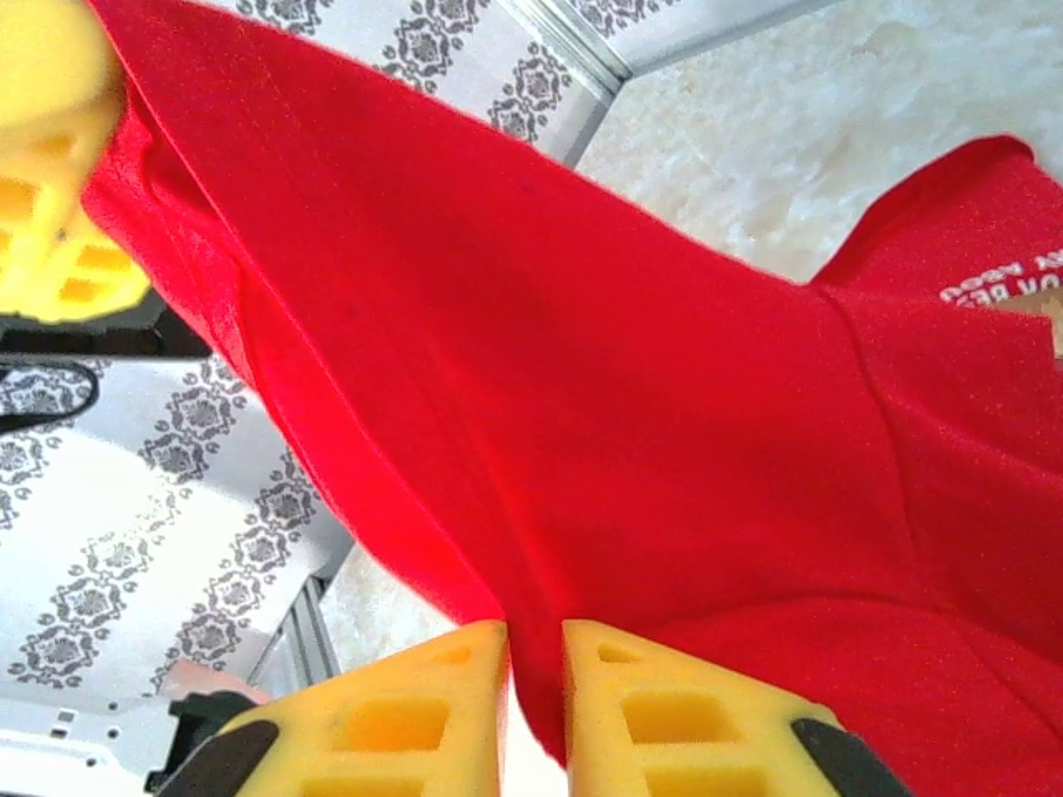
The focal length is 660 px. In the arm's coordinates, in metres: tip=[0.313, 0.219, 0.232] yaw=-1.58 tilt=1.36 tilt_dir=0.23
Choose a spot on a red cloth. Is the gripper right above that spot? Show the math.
Red cloth: at (567, 414)
Where the gripper would land: below the image
Gap right in the image ≈ 0.007 m
Gap up in the image ≈ 0.045 m
Image right, in the arm's axes = (cos(yaw), sin(yaw)) = (cos(-1.58), sin(-1.58)) = (-0.009, -1.000)
Image up, in the arm's axes = (-sin(yaw), cos(yaw)) = (1.000, -0.009)
Move = gap right * image right + gap up * image up = 0.007 * (-0.009, -1.000) + 0.045 * (1.000, -0.009) = (0.045, -0.007) m
Target = tip + move = (0.313, 0.219) + (0.045, -0.007) = (0.358, 0.212) m
Length of the move = sqrt(0.045^2 + (-0.007)^2) = 0.046 m
Lined up (within 0.02 m)? 0.046 >= 0.02, so no
